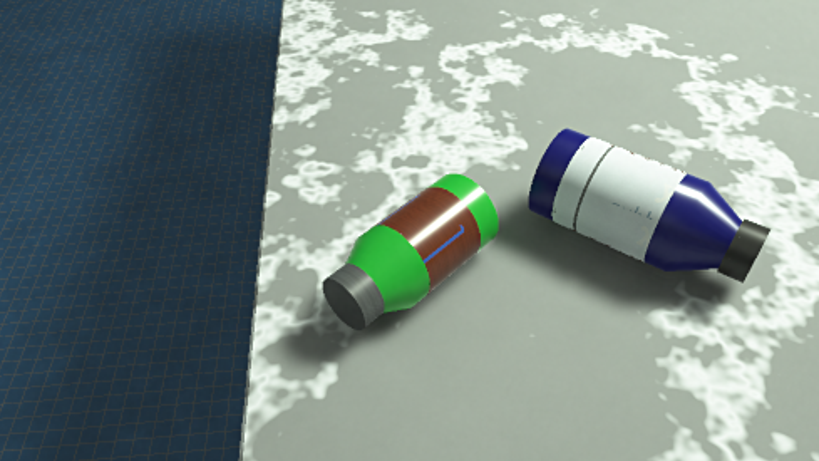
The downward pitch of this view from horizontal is 44 deg.
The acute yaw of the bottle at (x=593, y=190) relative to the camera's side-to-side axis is 36 deg.
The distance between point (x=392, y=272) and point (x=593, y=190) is 116 mm.
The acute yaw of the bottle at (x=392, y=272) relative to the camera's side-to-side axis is 47 deg.
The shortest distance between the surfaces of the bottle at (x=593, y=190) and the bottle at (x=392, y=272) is 29 mm.
